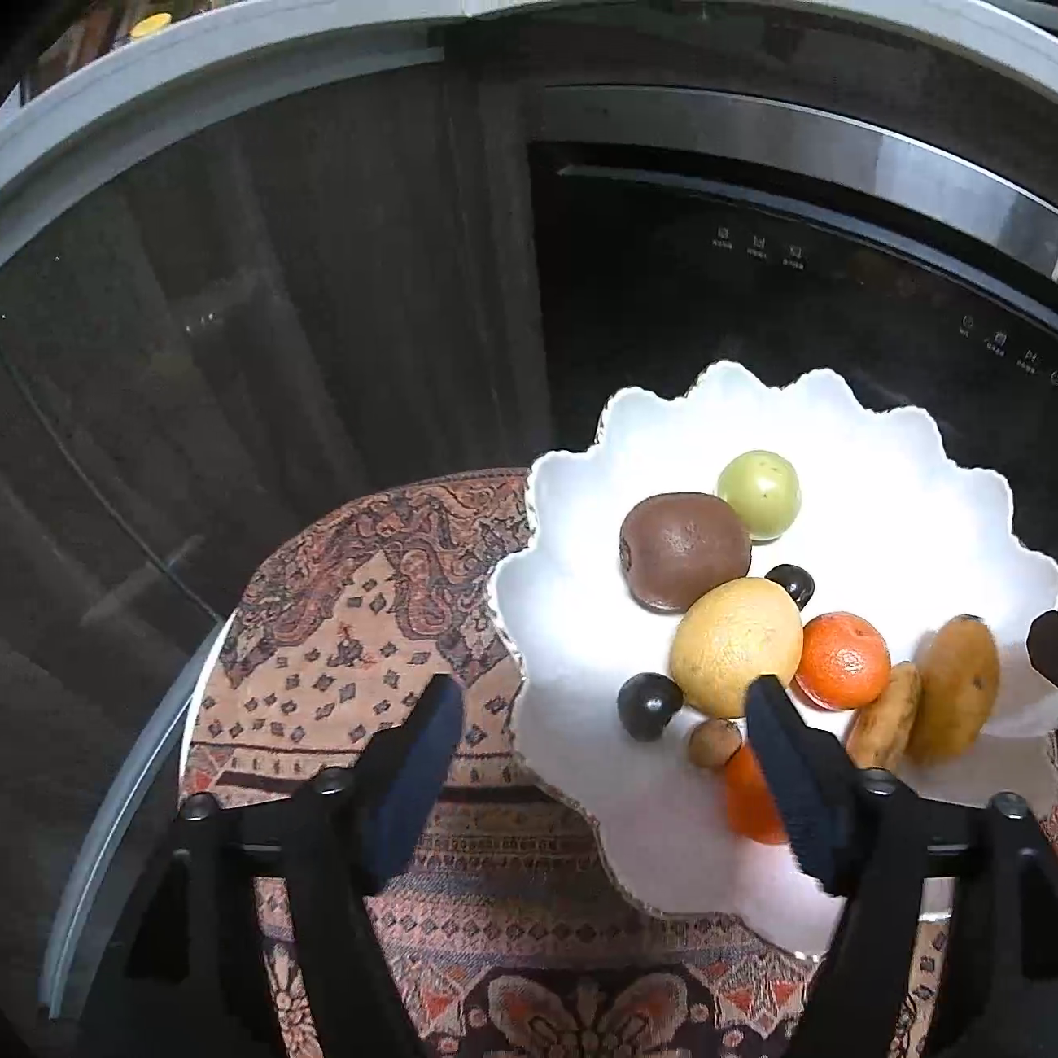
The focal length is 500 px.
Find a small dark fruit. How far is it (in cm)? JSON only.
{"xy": [648, 699], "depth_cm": 20.5}
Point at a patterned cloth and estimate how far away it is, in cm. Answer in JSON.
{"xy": [512, 946], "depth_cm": 16.5}
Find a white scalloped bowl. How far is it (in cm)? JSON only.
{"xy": [905, 538], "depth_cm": 25.6}
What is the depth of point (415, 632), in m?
0.25
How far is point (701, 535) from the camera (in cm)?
21.9
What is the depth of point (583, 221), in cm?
35.3
